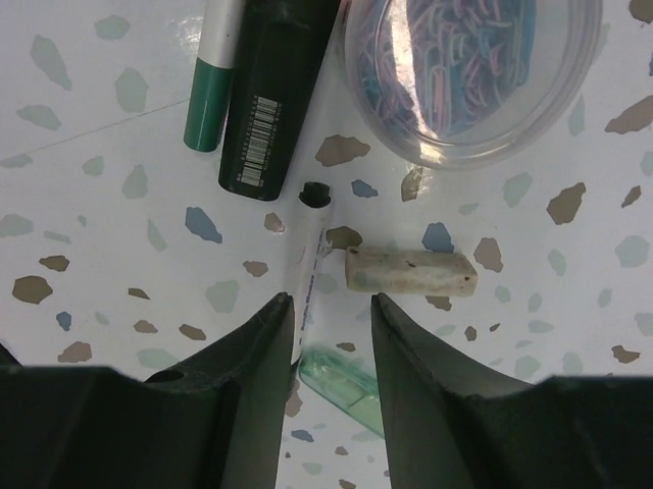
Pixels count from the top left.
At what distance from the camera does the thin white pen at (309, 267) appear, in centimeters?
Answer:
17.5 centimeters
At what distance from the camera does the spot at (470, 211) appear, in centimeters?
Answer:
17.3 centimeters
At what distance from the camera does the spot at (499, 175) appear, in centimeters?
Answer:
16.5 centimeters
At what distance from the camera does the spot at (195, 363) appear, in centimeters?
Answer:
8.2 centimeters
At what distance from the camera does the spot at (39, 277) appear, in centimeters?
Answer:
18.0 centimeters
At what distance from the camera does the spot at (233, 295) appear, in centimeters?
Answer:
19.0 centimeters
